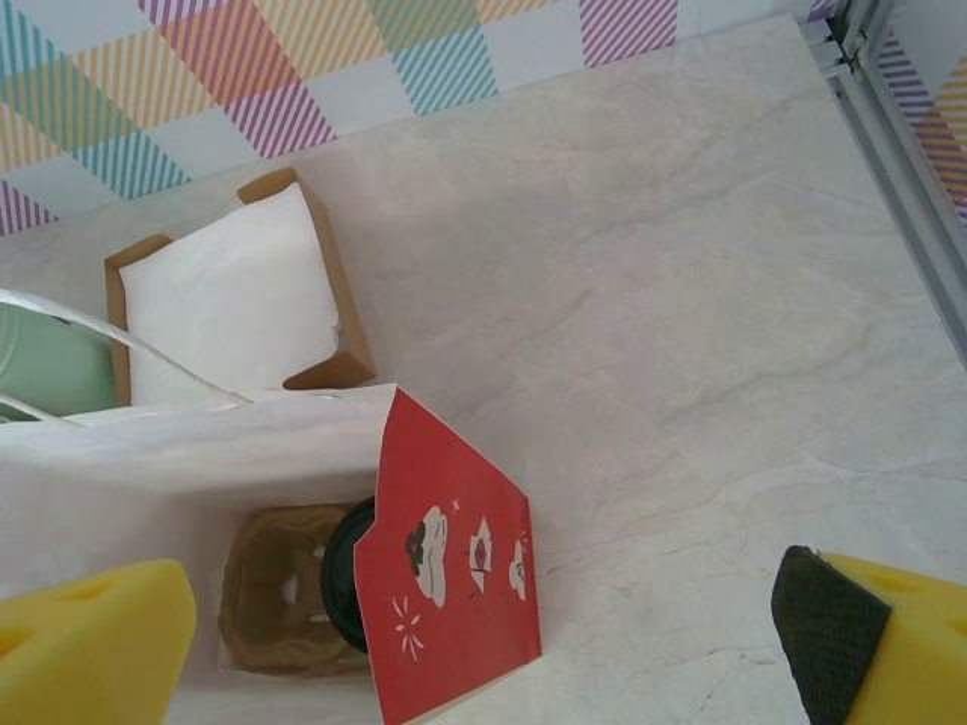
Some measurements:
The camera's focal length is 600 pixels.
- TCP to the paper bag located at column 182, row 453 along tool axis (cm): 17.0
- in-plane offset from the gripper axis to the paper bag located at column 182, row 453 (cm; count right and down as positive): (-14.6, 9.4)
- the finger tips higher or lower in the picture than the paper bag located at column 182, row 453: lower
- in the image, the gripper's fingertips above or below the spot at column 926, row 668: above
